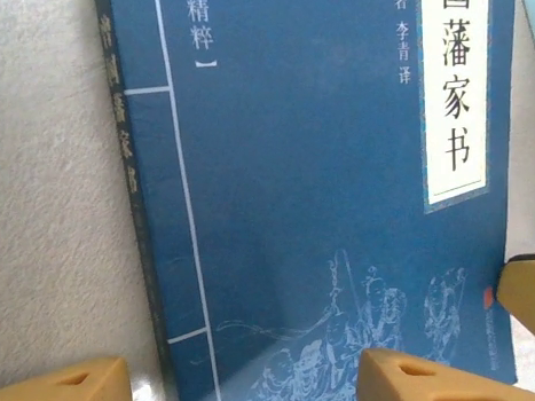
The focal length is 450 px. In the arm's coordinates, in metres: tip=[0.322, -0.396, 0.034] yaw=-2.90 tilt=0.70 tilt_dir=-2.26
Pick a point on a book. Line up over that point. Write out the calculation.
Book: pixel (331, 222)
Going straight down, the gripper lands at: (218, 358)
Error right in the image ~ 0.033 m
Error up in the image ~ 0.029 m
Image right, in the arm's axes = (cos(yaw), sin(yaw)) = (cos(-2.90), sin(-2.90)) = (-0.971, -0.239)
Image up, in the arm's axes = (-sin(yaw), cos(yaw)) = (0.239, -0.971)
Move = error right * image right + error up * image up = 0.033 * (-0.971, -0.239) + 0.029 * (0.239, -0.971) = (-0.025, -0.036) m
New position = tip + move = (0.322, -0.396) + (-0.025, -0.036) = (0.297, -0.432) m
Length of the move = sqrt((-0.025)**2 + (-0.036)**2) = 0.044 m
Already lined up (within 0.02 m)? 0.044 >= 0.02, so no
